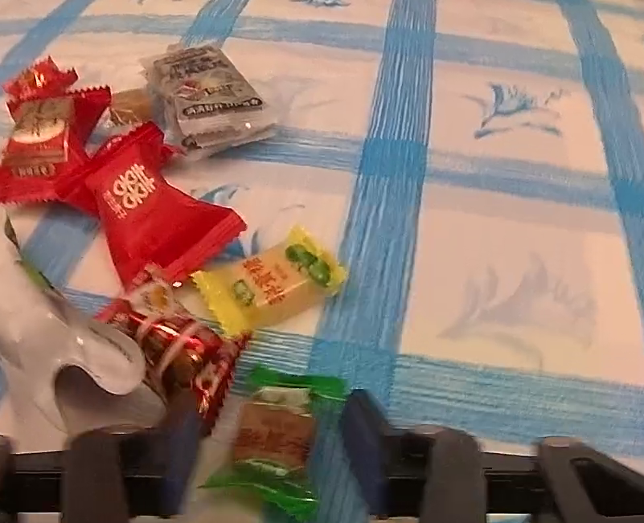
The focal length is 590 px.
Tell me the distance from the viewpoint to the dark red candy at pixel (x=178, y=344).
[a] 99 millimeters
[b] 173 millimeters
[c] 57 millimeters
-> b
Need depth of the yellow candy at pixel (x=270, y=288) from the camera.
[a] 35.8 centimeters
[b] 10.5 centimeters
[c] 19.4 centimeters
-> c
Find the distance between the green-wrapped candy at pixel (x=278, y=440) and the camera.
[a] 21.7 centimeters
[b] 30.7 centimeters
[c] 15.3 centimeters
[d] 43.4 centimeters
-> c
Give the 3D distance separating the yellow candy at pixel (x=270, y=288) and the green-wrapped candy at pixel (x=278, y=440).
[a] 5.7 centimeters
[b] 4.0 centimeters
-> a
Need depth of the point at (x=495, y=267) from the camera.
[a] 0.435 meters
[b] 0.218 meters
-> b
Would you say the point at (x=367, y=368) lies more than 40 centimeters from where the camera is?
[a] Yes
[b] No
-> b
